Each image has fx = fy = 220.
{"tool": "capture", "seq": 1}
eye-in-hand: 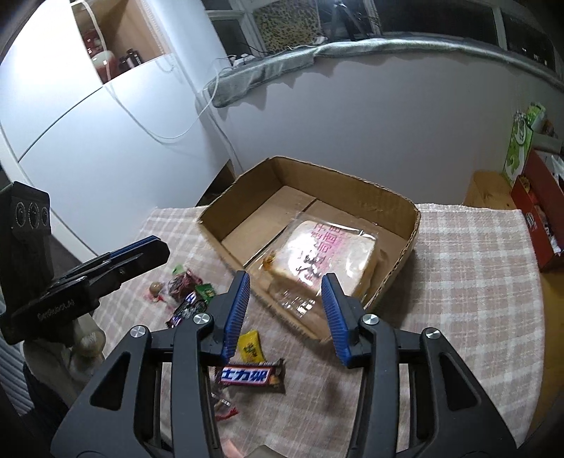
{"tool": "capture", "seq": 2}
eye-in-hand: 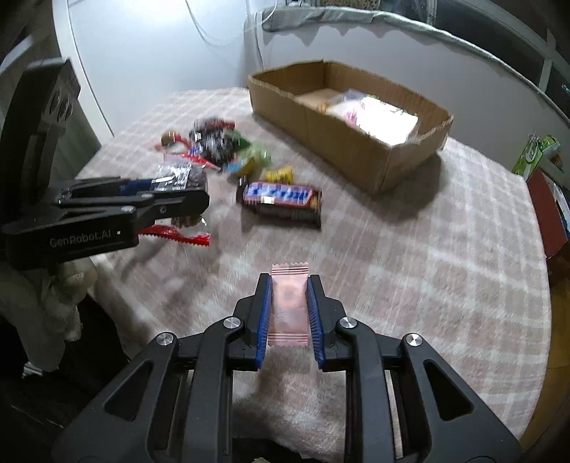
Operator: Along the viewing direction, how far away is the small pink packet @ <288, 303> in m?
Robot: 0.112
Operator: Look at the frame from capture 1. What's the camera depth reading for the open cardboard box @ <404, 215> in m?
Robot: 0.219
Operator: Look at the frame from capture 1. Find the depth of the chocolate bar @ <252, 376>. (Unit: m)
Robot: 0.176
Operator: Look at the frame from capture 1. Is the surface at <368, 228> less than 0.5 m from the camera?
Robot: Yes
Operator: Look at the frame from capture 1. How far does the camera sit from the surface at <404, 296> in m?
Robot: 0.201
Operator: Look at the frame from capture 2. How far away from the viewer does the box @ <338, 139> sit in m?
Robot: 0.191
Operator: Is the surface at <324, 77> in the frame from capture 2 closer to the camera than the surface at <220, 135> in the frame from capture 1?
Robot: Yes
